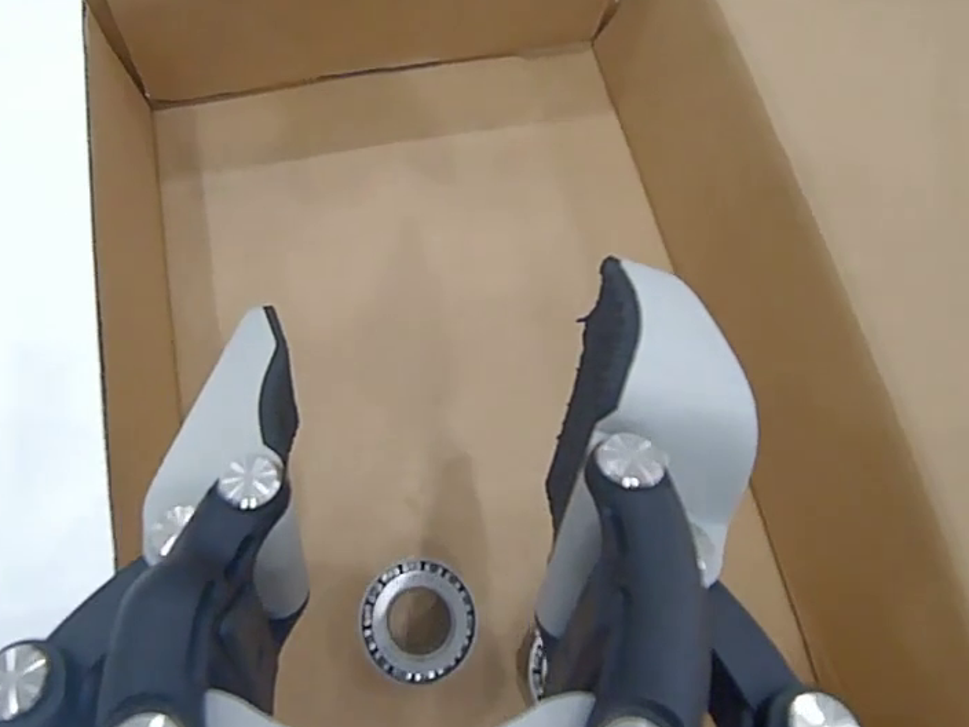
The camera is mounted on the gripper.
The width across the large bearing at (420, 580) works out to 3.6 centimeters.
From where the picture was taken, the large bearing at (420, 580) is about 20.9 centimeters away.
